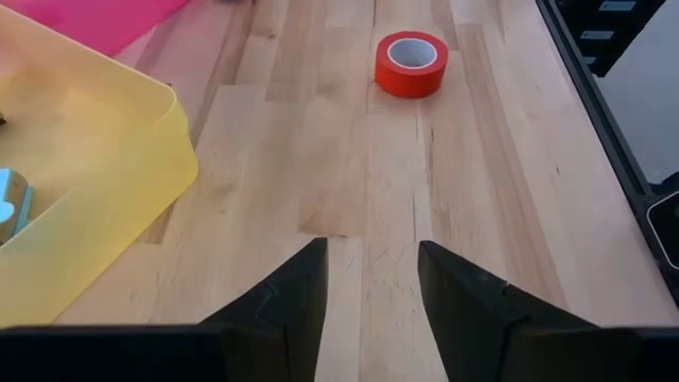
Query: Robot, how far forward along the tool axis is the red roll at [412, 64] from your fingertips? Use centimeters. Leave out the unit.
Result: 22.6
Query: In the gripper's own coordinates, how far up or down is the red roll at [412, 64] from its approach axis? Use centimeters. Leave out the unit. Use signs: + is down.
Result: -6.0
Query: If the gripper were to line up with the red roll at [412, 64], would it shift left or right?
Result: right
